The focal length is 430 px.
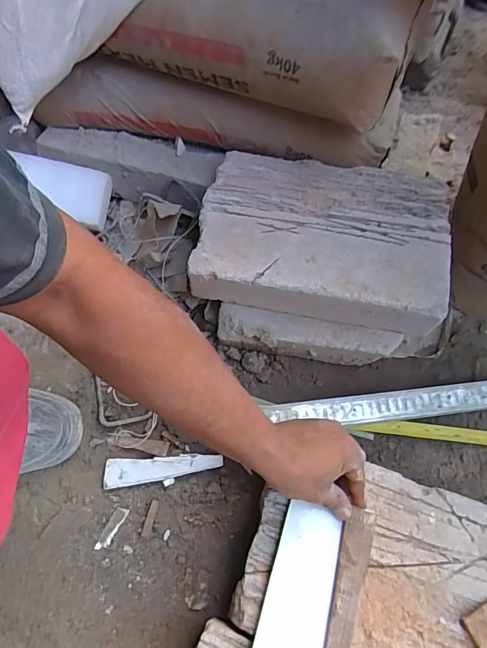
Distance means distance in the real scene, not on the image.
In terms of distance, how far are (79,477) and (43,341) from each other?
0.647 ft

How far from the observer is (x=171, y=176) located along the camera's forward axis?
2.045 feet

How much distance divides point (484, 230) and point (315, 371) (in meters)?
0.29

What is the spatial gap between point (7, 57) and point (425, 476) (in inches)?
29.50

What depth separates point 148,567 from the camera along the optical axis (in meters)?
0.50

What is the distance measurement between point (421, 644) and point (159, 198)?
618 mm

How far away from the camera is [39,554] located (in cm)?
49.6

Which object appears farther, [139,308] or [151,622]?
[151,622]

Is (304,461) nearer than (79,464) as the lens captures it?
Yes

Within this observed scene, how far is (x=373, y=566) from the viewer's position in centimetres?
44.1

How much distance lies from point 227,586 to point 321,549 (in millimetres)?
130

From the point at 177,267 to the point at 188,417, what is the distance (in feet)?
1.02

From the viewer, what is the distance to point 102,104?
627 mm

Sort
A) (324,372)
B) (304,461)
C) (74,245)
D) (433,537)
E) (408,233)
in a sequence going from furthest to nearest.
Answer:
1. (324,372)
2. (408,233)
3. (433,537)
4. (304,461)
5. (74,245)

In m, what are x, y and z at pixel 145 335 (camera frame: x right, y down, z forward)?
(-0.070, 0.008, 0.307)

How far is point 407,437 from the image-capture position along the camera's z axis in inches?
22.25

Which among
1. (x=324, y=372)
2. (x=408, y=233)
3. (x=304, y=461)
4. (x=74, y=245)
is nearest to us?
(x=74, y=245)

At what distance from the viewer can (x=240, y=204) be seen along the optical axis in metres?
0.54

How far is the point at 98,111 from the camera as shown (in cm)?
63.7

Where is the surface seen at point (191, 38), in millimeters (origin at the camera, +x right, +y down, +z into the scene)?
(-59, -324, 488)

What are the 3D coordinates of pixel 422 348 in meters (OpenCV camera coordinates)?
(0.251, 0.035, 0.602)

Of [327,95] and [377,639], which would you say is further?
[327,95]

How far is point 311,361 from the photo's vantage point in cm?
60.7
